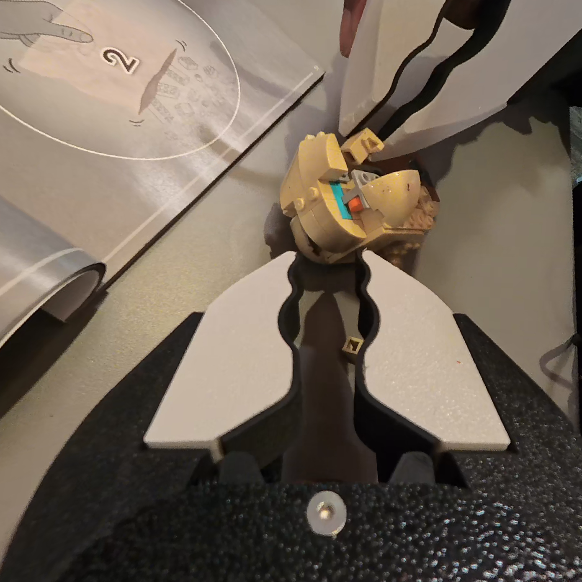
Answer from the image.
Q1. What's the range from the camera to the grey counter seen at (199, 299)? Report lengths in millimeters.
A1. about 147 mm

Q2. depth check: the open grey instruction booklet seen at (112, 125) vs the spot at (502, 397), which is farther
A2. the open grey instruction booklet seen at (112, 125)

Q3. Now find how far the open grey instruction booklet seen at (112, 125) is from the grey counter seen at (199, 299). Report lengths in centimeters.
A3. about 8.3 cm

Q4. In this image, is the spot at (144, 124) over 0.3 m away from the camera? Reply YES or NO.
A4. NO

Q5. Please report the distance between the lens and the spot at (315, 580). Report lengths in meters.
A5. about 0.044 m

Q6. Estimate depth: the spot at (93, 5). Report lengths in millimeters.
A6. about 165 mm

